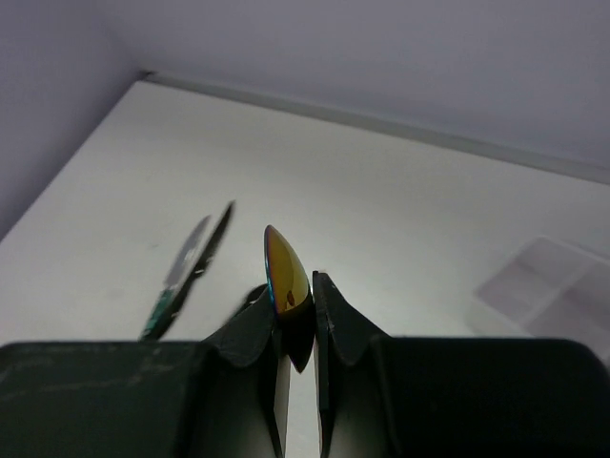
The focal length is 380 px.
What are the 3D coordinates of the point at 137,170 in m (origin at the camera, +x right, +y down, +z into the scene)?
(-0.274, -0.095, 0.624)

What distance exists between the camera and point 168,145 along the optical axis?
2.084ft

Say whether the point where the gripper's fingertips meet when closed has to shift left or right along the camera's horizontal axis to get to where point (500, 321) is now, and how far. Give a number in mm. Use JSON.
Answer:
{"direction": "right", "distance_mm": 167}

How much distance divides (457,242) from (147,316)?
0.399 m

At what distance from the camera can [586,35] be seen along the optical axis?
345 millimetres

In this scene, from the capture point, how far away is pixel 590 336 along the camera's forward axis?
10.90 inches

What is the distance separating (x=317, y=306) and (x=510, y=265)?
305 millimetres

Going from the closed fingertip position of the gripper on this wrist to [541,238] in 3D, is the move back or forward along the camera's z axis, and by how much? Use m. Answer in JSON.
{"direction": "forward", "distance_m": 0.200}

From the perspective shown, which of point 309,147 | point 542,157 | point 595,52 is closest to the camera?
point 595,52

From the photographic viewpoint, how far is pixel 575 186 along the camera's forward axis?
0.436 m

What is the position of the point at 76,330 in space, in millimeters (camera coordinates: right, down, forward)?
(-304, 139, 502)

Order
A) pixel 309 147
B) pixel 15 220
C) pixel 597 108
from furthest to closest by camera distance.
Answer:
pixel 15 220 → pixel 309 147 → pixel 597 108

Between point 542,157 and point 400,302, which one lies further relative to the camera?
point 542,157

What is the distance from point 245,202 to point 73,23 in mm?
465

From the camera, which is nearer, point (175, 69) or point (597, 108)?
point (597, 108)

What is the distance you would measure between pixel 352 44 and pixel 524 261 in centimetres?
33.0

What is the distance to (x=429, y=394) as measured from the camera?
31 mm

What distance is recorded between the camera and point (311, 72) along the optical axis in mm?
559

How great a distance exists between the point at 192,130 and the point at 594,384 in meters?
0.668

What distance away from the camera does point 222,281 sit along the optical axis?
487 mm

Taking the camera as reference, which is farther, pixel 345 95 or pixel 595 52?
pixel 345 95

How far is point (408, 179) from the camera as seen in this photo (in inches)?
19.44

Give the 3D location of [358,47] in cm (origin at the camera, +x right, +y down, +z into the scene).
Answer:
(7.3, -23.0, 47.8)

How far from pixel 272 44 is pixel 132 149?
30.5 centimetres

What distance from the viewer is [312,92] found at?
1.946 ft

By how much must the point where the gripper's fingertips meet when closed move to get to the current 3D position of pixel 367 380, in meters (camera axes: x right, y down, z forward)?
(0.007, -0.003, -0.106)

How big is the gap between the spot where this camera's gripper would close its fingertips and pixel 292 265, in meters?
0.044
